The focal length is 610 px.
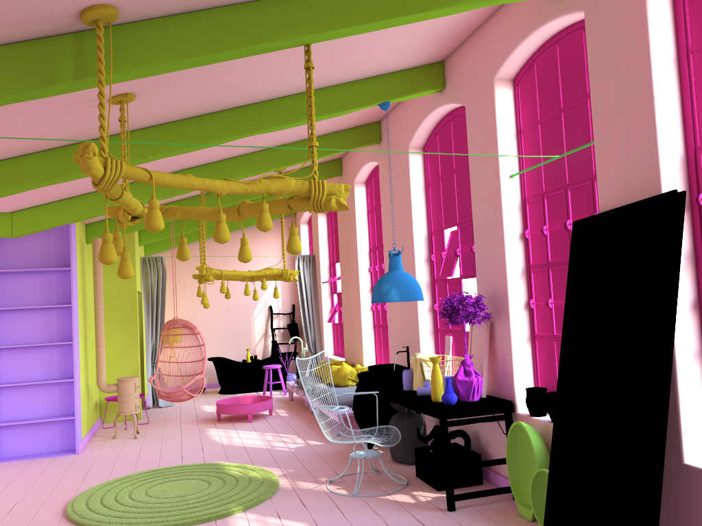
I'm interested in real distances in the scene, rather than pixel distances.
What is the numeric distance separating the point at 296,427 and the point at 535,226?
488 centimetres

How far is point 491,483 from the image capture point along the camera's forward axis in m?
5.51

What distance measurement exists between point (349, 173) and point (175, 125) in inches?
178

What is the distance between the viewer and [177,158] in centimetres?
678

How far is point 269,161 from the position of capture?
771 centimetres

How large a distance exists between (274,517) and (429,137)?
4.45m

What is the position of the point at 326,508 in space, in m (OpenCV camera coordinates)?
(-0.20, 2.00, 5.10)

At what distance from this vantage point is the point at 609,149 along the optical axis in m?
3.91

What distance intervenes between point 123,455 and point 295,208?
504 centimetres

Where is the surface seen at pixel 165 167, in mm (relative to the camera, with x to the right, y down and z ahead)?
(-2142, -1186, 7023)

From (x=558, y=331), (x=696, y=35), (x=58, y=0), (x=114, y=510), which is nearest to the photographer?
(x=58, y=0)

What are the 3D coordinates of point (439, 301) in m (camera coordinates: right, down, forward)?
(1.03, 0.36, 7.05)

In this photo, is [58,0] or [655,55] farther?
[655,55]

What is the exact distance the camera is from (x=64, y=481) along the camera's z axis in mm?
6392

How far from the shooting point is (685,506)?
11.2 feet

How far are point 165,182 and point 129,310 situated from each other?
722 centimetres

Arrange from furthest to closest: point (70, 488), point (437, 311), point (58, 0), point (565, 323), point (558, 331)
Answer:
1. point (437, 311)
2. point (70, 488)
3. point (558, 331)
4. point (565, 323)
5. point (58, 0)

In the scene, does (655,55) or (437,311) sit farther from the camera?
(437,311)

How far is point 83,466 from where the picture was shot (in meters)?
7.00

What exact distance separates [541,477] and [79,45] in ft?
13.5

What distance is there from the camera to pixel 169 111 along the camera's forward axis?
5.13 m

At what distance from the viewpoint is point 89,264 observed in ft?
30.2

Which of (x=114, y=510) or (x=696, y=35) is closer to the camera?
(x=696, y=35)
